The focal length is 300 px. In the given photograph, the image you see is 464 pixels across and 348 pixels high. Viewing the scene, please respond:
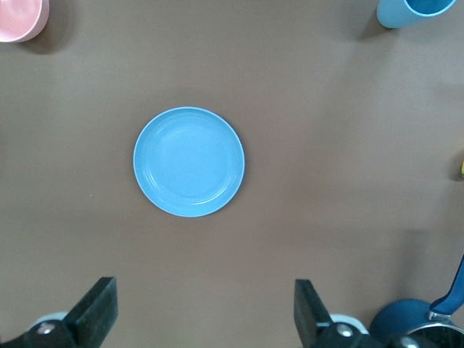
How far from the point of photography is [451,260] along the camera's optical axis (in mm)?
592

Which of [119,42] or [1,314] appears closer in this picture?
[119,42]

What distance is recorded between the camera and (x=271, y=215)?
1.903ft

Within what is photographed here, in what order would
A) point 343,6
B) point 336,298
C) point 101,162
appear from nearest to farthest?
point 343,6 → point 101,162 → point 336,298

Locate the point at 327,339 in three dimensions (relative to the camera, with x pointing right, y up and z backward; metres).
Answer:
(0.032, -0.055, -0.100)

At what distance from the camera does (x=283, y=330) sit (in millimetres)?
625

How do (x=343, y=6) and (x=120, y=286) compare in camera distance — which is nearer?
(x=343, y=6)

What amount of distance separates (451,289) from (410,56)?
1.327ft

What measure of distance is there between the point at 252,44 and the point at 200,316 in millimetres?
539

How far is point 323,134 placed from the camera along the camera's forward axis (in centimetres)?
55.1

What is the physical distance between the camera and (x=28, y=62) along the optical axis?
0.535 meters

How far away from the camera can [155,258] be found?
599 millimetres

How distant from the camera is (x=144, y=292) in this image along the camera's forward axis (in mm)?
613

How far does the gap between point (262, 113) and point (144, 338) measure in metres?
0.525

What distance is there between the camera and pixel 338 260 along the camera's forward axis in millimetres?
595

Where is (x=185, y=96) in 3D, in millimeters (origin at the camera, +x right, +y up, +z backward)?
(-84, 139, -543)

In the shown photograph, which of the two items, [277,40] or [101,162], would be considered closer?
[277,40]

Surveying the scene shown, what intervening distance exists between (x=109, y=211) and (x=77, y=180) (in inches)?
3.38

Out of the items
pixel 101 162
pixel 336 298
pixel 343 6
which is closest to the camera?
pixel 343 6

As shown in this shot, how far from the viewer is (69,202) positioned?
582 millimetres

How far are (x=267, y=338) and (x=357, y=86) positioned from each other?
1.731 feet

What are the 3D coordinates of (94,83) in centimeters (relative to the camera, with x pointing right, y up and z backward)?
(-24.7, 16.4, -54.0)

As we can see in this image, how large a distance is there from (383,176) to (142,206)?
45.9 cm
